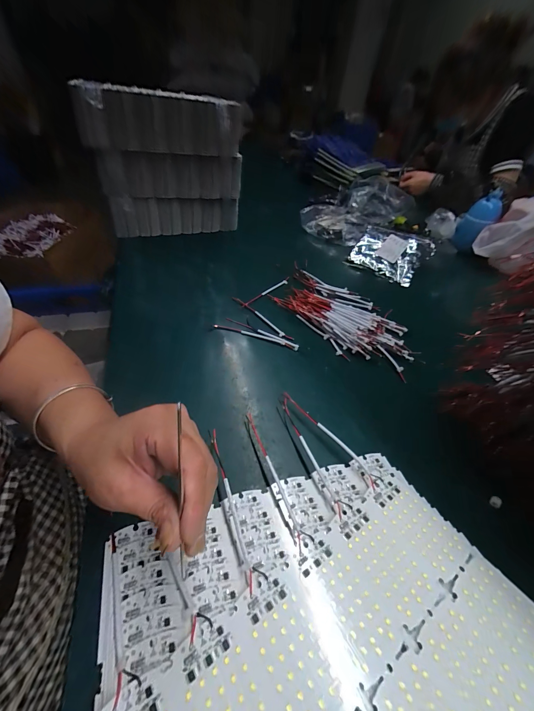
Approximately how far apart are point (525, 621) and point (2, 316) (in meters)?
0.517

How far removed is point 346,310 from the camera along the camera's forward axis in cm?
49.0

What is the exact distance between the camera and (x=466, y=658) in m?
0.193

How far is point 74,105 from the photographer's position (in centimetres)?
44.9

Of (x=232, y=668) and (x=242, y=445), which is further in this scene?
(x=242, y=445)

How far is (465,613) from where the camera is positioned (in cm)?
21.3

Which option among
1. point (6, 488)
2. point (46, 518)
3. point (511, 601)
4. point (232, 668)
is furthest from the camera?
point (46, 518)

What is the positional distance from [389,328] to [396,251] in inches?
10.63

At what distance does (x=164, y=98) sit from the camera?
486 millimetres

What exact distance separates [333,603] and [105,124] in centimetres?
71.9

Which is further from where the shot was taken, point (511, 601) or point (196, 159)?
point (196, 159)

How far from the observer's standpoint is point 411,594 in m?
0.220

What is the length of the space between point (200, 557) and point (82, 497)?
195 mm

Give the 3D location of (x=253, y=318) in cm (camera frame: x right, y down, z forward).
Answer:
(-2.3, -6.5, 48.2)

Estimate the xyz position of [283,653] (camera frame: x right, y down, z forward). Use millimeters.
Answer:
(12, 208, 193)

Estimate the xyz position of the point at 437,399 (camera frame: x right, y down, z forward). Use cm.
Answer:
(24.5, 6.3, 39.7)

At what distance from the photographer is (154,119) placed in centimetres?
49.0

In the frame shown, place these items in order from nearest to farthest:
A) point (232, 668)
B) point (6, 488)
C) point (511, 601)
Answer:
point (232, 668) → point (511, 601) → point (6, 488)

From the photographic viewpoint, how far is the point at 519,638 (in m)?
0.202

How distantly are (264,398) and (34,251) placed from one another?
42.39 inches

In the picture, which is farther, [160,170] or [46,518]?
[160,170]

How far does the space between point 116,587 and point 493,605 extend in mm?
300

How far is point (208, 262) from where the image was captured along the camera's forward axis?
0.587 meters
